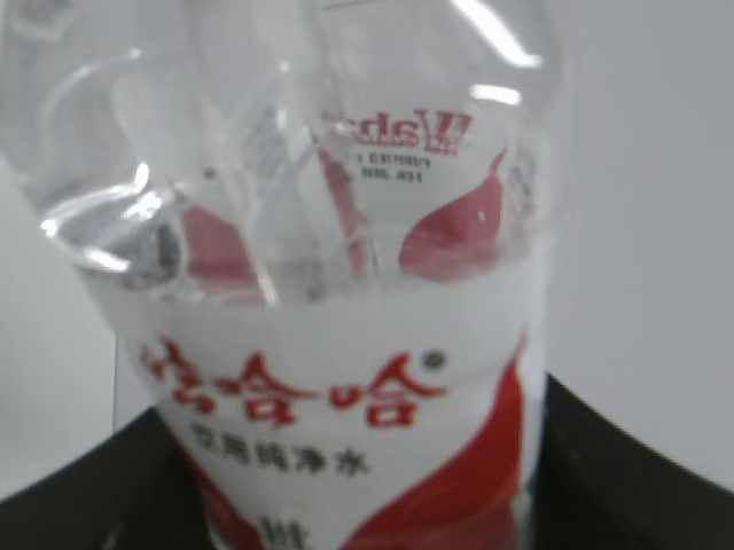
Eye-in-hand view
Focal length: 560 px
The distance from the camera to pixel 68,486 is 6.9 centimeters.
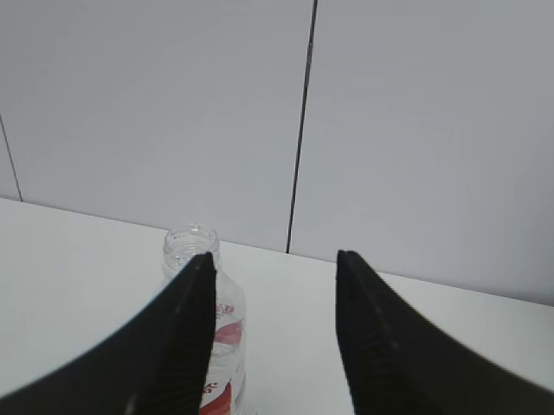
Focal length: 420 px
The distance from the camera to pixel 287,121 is 45.9 centimeters.
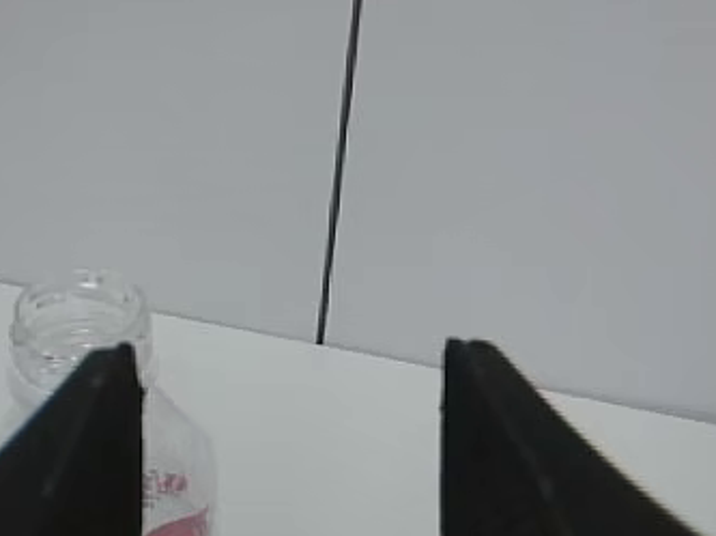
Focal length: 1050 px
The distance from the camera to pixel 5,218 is 54.9 centimeters.
